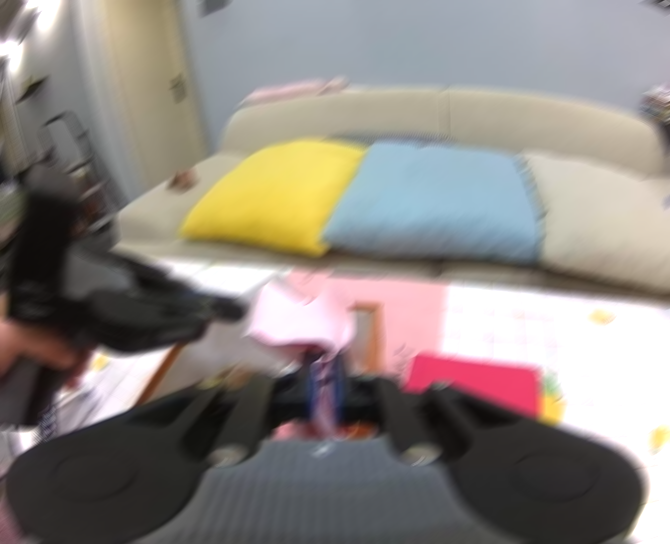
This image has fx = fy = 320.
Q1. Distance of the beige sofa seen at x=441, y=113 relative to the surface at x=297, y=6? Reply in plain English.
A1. Between the surface at x=297, y=6 and the beige sofa seen at x=441, y=113, the distance is 0.809 meters.

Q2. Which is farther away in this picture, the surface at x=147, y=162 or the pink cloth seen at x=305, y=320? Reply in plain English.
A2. Of the surface at x=147, y=162 and the pink cloth seen at x=305, y=320, the camera is farther from the surface at x=147, y=162.

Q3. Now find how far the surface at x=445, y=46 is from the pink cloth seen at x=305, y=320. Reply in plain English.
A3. Straight-line distance, the pink cloth seen at x=305, y=320 to the surface at x=445, y=46: 1.357 meters.

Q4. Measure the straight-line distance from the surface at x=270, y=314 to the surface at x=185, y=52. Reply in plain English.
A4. The distance separating the surface at x=270, y=314 and the surface at x=185, y=52 is roughly 3.220 meters.

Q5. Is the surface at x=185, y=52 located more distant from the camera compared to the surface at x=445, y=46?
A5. yep

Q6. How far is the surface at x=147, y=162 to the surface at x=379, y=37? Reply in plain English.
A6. The surface at x=379, y=37 lies at a distance from the surface at x=147, y=162 of about 2.051 meters.

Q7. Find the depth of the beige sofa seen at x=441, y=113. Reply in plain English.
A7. The camera is separated from the beige sofa seen at x=441, y=113 by 1.048 meters.

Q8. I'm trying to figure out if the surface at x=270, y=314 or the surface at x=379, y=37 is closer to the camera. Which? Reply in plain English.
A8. Of the surface at x=379, y=37 and the surface at x=270, y=314, the one nearer the lens is the surface at x=270, y=314.

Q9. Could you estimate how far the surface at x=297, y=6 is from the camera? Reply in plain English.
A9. As far as I can tell, the surface at x=297, y=6 is 1.100 meters from the camera.

